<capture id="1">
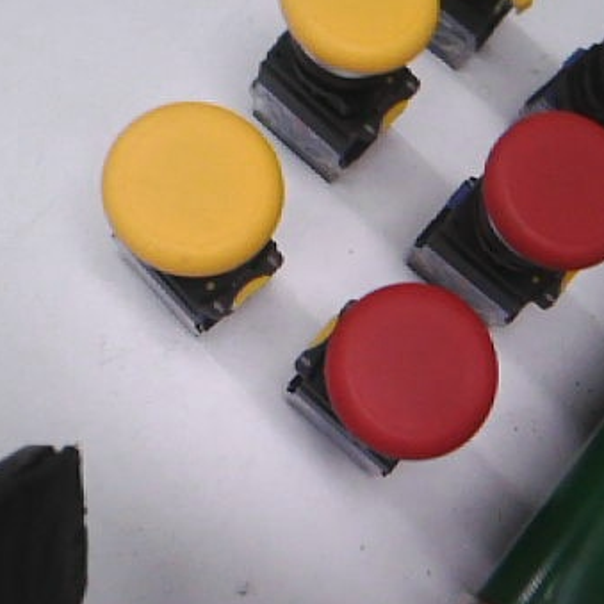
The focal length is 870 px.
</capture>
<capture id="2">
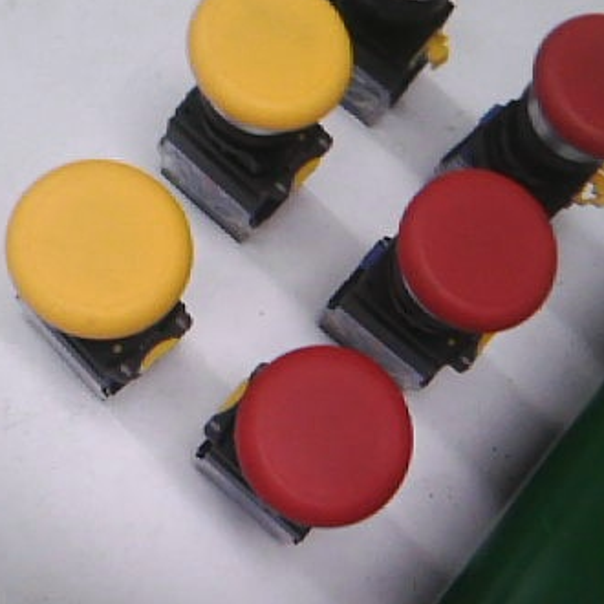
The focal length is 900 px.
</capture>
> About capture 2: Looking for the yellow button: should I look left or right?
left
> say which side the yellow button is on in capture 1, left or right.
left
